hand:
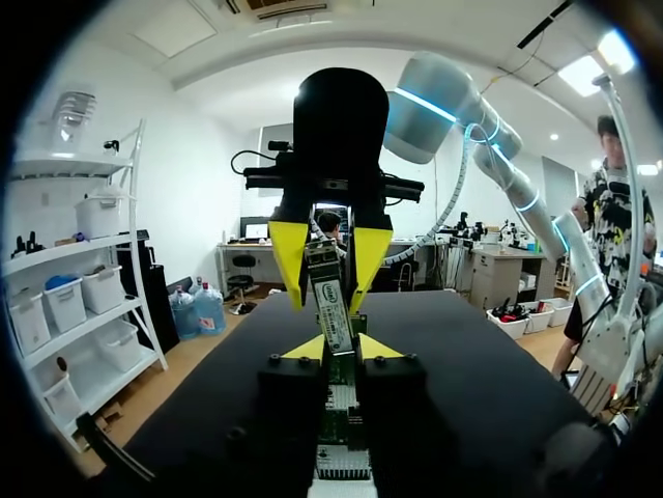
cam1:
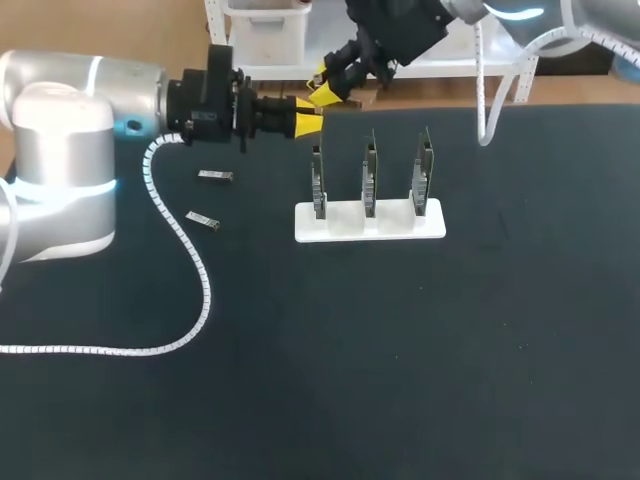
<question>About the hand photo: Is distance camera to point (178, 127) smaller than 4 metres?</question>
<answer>Yes</answer>
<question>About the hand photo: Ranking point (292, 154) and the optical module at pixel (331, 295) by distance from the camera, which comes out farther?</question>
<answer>Point (292, 154)</answer>
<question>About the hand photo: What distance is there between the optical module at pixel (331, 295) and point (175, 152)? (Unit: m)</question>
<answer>Roughly 2.59 metres</answer>
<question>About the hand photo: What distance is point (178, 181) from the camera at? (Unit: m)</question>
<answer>Roughly 1.78 metres</answer>
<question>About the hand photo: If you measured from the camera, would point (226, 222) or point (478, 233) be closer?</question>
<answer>Point (478, 233)</answer>
